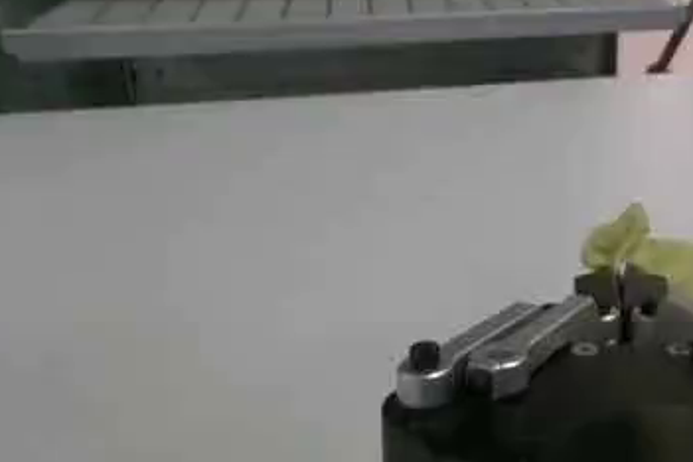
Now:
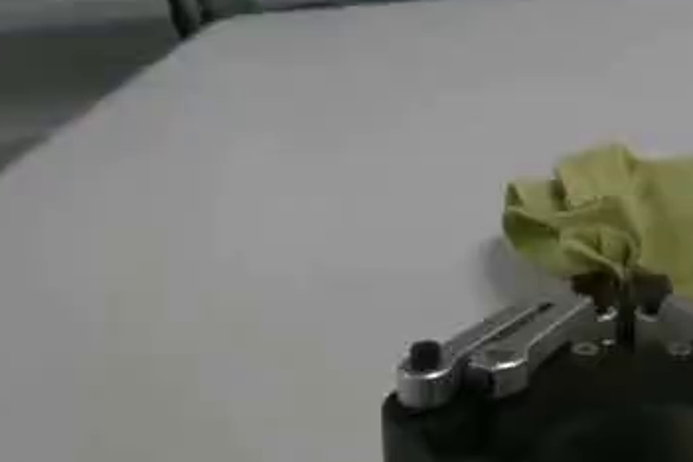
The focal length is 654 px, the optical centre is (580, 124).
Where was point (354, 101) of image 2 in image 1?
[188, 288]
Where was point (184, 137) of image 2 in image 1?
out of view
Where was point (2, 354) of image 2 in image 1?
out of view
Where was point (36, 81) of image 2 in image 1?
out of view
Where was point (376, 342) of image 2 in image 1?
out of view
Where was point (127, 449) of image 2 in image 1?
out of view
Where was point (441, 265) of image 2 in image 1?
out of view
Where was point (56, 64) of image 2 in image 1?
out of view
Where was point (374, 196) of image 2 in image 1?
out of view
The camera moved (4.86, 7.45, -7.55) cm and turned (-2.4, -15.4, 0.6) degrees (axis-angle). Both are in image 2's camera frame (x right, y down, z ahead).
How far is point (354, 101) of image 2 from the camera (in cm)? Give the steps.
Same point in image 1: (188, 288)
Lens distortion: small
Corrected for the turn = (188, 288) rotated by (2.4, 15.4, -0.6) degrees = (402, 246)
Shift in y = 246 - 101 = 145 px
Pixels from centre = 246 - 124 = 122 px
Depth = (focal length * move down - pixels from centre * move ahead) / shift = (654 * 7.45 - 122 * (-7.55)) / 145 = (4872.3 - (-921.1)) / 145 = 5793.4 / 145 = 40.0 cm
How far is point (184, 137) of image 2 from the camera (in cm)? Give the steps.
Same point in image 1: out of view, so can't triangulate
Depth ~ 37.0 cm
